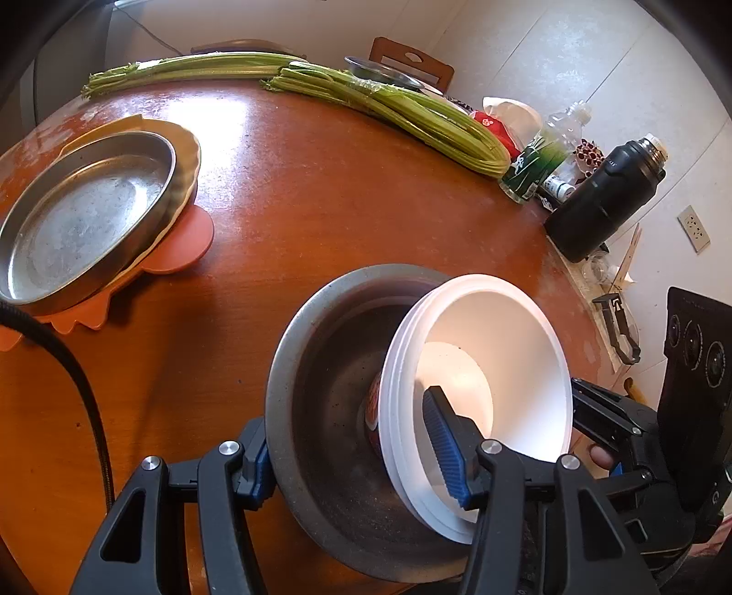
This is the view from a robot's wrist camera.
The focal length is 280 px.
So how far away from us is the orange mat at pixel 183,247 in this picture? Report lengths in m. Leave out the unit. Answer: 0.113
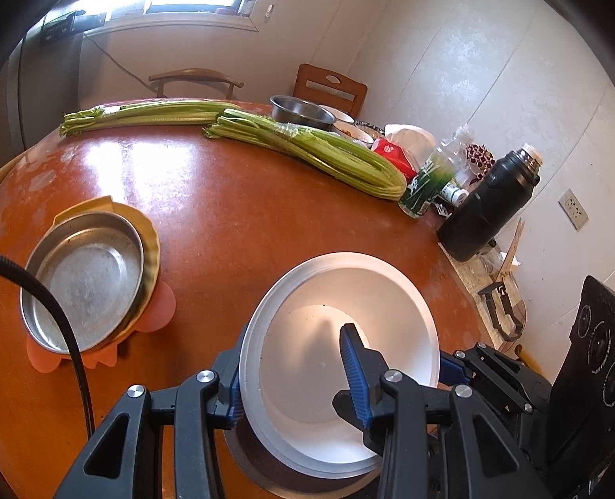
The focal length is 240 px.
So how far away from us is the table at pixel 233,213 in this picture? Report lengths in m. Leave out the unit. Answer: 0.298
